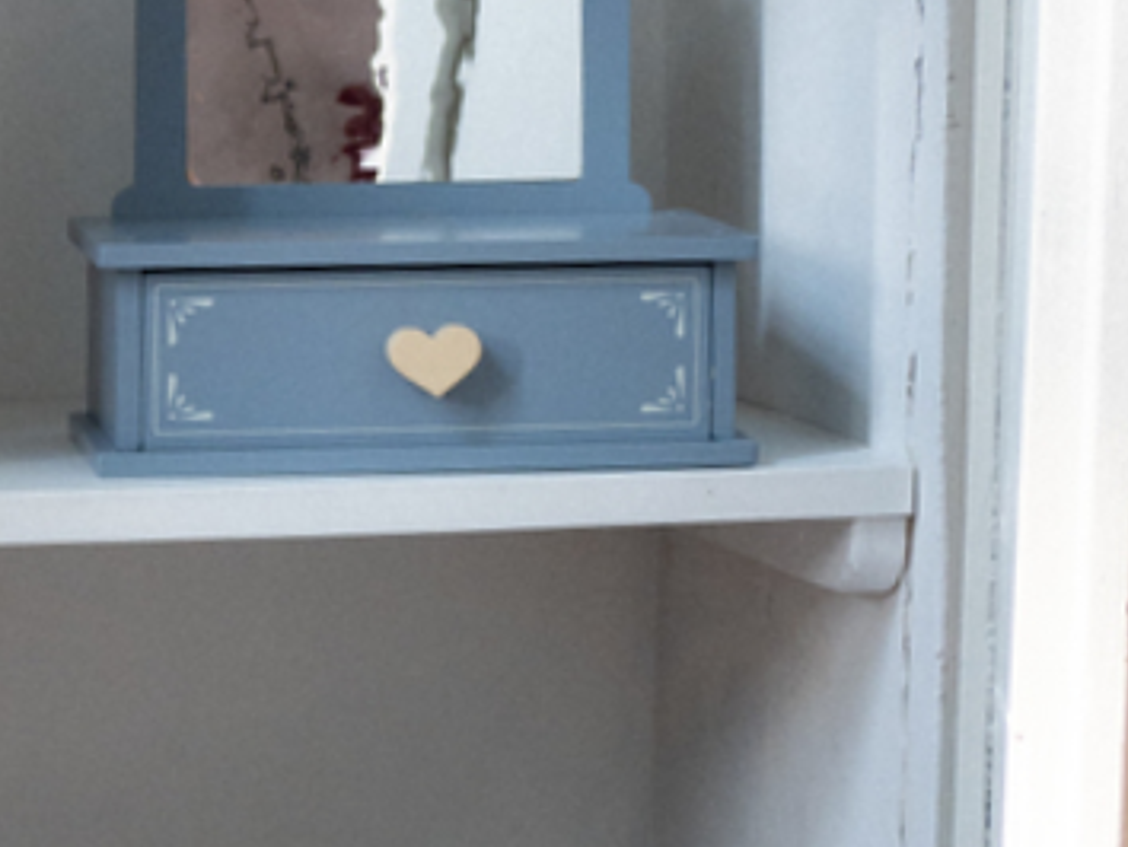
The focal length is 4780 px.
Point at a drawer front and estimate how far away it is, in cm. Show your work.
Location: (361, 386)
Edges: (144, 361), (705, 348)
Size in pixels = √((705 − 144)² + (361 − 348)²) = 561 px
True size ≈ 21.0 cm
Depth = focal length × true size / size in pixels = 4780 × 21.0 / 561 = 178.9 cm
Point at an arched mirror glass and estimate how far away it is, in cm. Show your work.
Location: (383, 30)
Edges: (186, 36), (581, 27)
Size in pixels = √((581 − 186)² + (36 − 27)²) = 395 px
True size ≈ 15.4 cm
Depth = focal length × true size / size in pixels = 4780 × 15.4 / 395 = 186.4 cm
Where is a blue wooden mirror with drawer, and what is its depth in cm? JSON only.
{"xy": [393, 179], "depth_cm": 185.8}
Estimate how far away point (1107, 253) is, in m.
1.445
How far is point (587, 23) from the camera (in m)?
1.868
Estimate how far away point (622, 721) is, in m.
2.057
